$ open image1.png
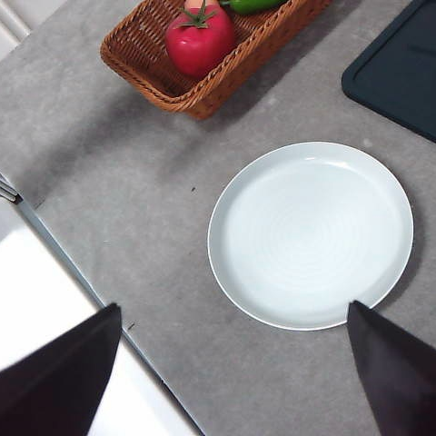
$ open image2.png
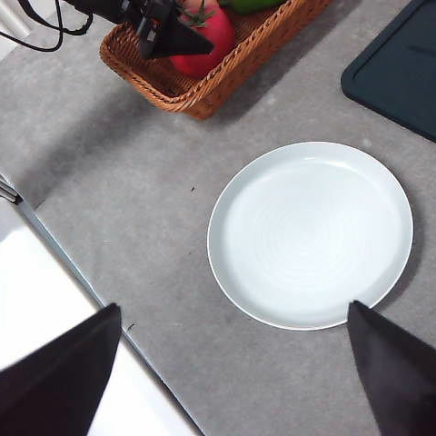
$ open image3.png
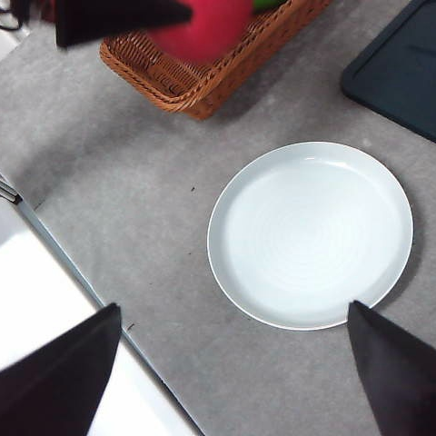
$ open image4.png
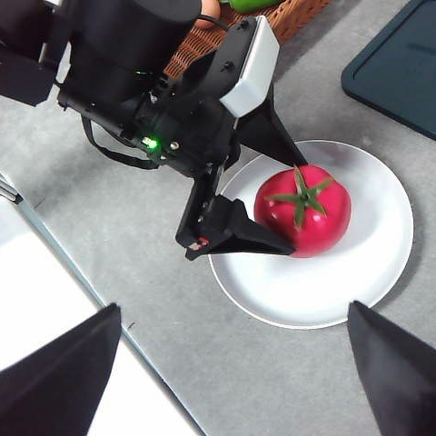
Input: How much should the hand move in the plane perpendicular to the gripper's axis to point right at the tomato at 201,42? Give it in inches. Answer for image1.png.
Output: Left by 1.5 in and up by 3.5 in
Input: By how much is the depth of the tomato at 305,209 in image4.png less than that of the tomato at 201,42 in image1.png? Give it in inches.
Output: 5.5 in
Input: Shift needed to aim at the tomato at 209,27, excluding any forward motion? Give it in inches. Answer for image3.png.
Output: Left by 0.7 in and up by 3.6 in
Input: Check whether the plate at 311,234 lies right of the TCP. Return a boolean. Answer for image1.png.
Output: True
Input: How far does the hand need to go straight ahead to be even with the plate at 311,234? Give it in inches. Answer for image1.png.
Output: 9.7 in
